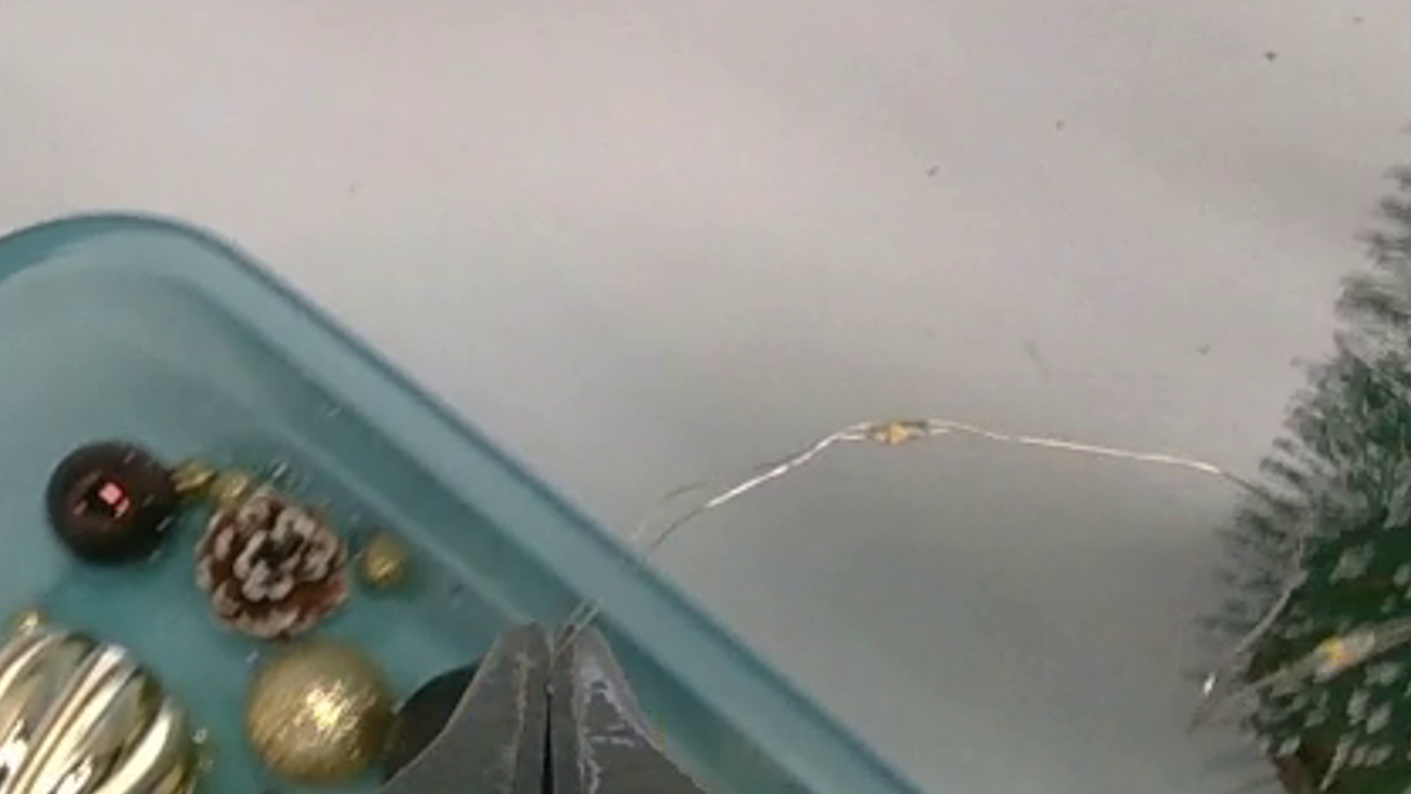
relative to the gold ball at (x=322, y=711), is the pinecone down or up in the photo

up

Horizontally speaking, does the gold ball need to move left or right to be in the middle of the image?

right

If the fingers spread to 2cm, is the pinecone too wide for them? (Y/N)

Y

For horizontal centring in the photo, must the pinecone travel left or right?

right

Would the gold ball turn out narrow enough for fingers spreading to 2cm? (Y/N)

N

